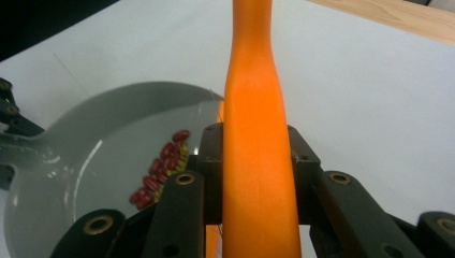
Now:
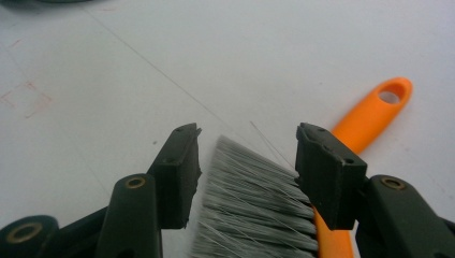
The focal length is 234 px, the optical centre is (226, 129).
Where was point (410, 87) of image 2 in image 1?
out of view
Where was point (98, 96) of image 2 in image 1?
out of view
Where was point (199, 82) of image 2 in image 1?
out of view
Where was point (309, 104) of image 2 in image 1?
out of view
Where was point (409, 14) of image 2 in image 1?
out of view
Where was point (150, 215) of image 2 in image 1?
on the gripper
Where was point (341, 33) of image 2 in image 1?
out of view
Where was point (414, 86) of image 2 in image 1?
out of view
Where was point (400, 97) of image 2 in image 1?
out of view
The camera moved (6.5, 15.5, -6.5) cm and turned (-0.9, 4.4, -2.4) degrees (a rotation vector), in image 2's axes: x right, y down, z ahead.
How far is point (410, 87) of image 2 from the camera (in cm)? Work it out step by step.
Match in image 1: out of view, so can't triangulate
Estimated depth: about 18.1 cm
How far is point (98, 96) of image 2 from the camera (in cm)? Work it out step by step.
Match in image 1: out of view, so can't triangulate
Estimated depth: about 19.9 cm
